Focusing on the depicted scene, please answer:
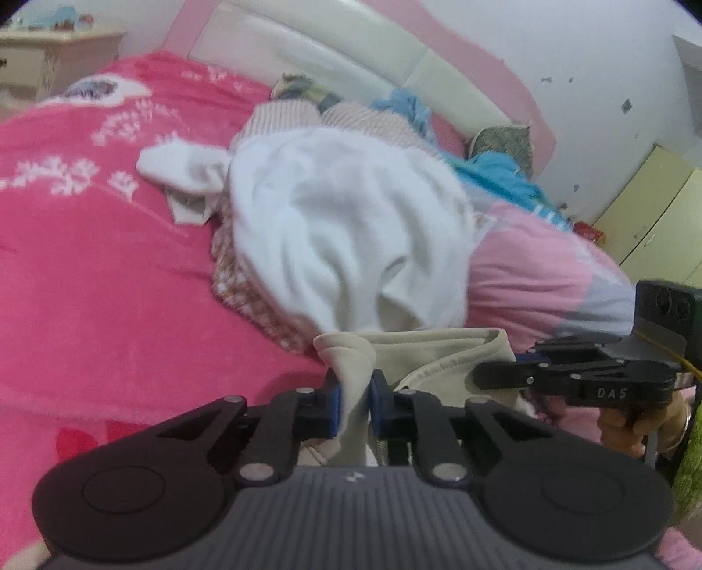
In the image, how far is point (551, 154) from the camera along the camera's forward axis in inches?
46.82

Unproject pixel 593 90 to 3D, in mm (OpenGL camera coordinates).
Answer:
(1137, 985, -1008)

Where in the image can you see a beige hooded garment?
(438, 350)

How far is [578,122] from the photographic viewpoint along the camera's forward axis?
44.48 inches

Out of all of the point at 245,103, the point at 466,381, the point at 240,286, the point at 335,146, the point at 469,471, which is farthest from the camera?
the point at 245,103

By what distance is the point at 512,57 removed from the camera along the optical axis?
2.965 ft

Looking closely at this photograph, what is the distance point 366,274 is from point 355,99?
86.8 centimetres

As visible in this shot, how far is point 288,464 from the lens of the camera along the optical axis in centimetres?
6.3

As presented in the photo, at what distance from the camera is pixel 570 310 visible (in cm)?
33.7

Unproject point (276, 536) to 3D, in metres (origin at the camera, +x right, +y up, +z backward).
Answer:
(-0.013, -0.040, -0.043)

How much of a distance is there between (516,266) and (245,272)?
1.024ft

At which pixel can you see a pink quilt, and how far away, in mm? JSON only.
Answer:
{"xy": [539, 272], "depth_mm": 356}

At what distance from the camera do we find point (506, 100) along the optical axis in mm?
988

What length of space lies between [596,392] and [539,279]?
230mm

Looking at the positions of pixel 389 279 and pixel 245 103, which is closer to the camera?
pixel 389 279

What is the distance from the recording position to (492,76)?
925 mm

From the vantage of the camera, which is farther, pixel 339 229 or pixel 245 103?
pixel 245 103

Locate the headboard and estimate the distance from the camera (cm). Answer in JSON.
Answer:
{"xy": [351, 57], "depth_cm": 80.0}

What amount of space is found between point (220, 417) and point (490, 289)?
0.367 metres

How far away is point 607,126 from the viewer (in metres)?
1.150
